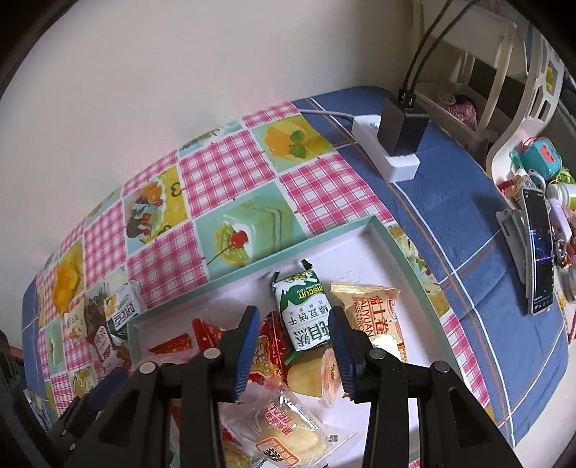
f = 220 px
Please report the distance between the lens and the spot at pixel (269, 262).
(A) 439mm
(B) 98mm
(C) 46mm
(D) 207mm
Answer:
D
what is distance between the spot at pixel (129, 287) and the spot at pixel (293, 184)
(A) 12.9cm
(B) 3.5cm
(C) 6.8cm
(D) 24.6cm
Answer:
D
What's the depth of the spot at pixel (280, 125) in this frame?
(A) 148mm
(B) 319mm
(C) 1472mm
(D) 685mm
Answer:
B
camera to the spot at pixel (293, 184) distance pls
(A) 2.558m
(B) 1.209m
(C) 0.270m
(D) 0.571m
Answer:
C
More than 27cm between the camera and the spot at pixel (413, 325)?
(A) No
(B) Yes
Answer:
A
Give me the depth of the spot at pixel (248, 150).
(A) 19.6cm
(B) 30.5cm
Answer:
B
